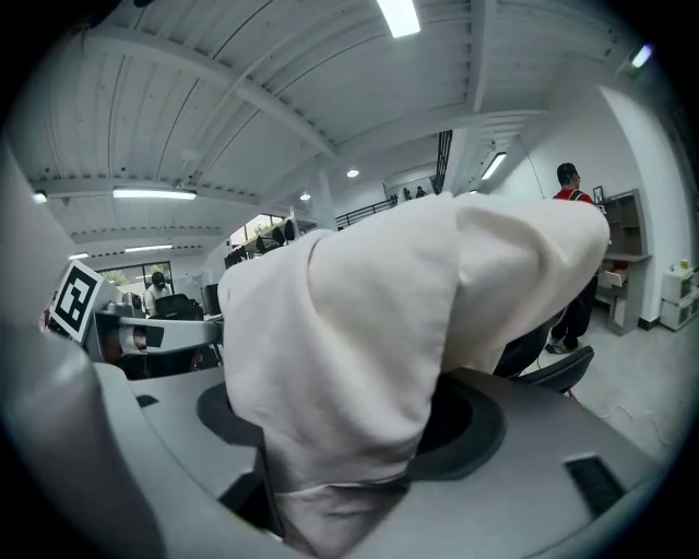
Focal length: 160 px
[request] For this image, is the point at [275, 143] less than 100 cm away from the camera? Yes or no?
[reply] no
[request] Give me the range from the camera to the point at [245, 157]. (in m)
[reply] It's roughly 1.826 m from the lens.
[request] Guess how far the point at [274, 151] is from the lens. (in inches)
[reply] Roughly 75.1 in.
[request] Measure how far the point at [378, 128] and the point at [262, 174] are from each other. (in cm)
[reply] ~198.2 cm
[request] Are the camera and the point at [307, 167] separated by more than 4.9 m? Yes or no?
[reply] no
